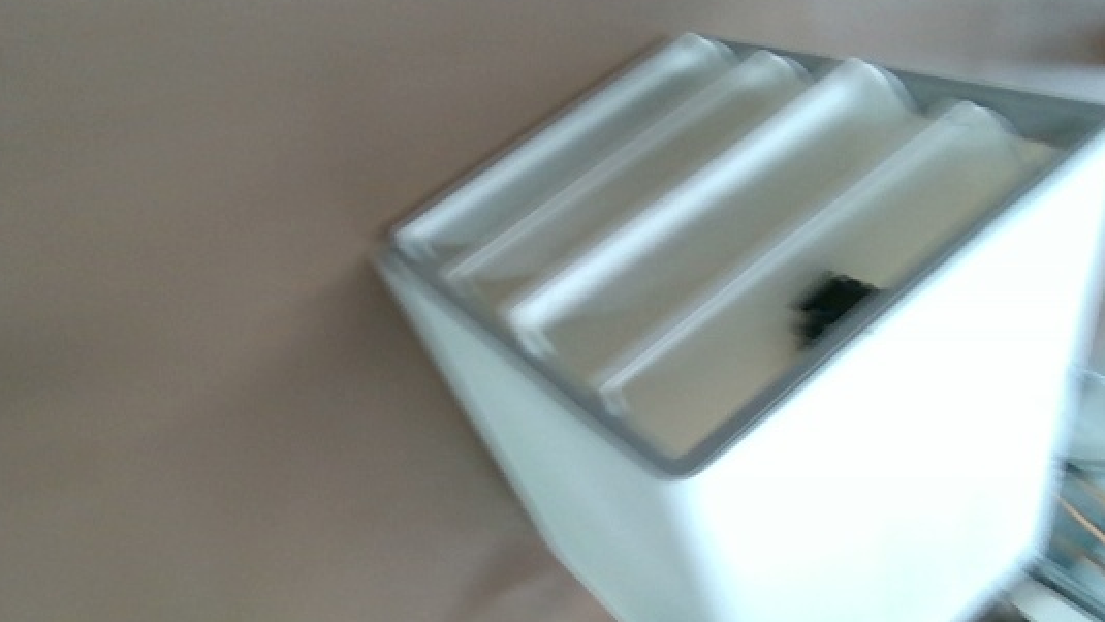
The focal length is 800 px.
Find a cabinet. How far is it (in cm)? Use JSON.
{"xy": [800, 503], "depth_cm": 34.4}
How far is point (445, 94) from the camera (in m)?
0.485
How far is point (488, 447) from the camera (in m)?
0.643
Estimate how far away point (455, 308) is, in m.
0.439
